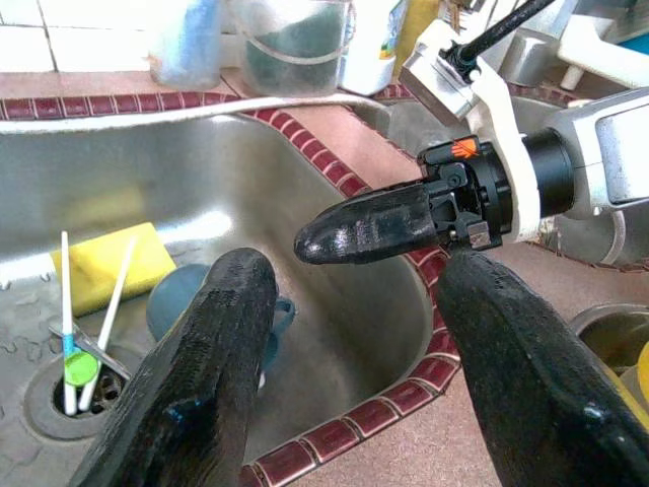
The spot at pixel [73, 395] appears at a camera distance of 11.9 inches.
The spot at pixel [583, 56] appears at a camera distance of 23.1 inches.
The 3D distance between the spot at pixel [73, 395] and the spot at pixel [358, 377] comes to 8.6 inches.
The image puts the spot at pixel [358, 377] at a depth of 13.1 inches.
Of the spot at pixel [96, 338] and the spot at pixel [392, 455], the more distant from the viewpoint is the spot at pixel [96, 338].
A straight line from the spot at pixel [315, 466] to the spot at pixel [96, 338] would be 11.0 inches long.
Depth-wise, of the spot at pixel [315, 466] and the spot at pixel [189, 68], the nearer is the spot at pixel [315, 466].
